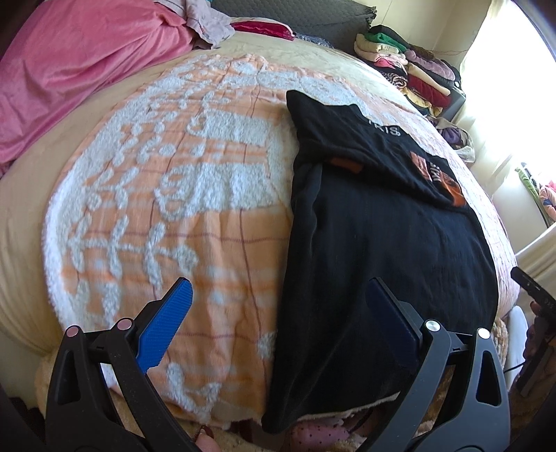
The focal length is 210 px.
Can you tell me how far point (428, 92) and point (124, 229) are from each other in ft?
6.88

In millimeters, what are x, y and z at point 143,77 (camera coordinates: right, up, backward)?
(-304, 328, -332)

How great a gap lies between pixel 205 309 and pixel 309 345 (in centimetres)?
7.5

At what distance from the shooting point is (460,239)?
0.802 feet

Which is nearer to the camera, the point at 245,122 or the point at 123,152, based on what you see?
the point at 123,152

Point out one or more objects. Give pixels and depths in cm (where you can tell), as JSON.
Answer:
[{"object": "pink cover", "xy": [70, 70]}, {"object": "orange-and-white blanket", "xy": [181, 167], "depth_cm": 19.4}, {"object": "bed", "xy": [21, 223]}, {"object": "black shirt", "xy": [382, 250], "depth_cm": 18.2}]

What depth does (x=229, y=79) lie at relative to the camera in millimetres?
364

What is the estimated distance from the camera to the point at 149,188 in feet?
0.56

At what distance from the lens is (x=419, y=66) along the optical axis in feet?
3.72

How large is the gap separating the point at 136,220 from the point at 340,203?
0.18 m

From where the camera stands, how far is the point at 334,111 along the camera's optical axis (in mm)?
333

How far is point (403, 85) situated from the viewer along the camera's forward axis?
1.22 meters

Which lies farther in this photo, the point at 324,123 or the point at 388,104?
the point at 388,104

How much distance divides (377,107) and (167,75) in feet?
1.80

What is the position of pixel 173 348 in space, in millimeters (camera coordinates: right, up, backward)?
(-72, -88, -117)

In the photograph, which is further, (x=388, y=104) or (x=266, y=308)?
(x=388, y=104)

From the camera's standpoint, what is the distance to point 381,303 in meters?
0.09

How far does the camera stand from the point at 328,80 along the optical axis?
1.725ft
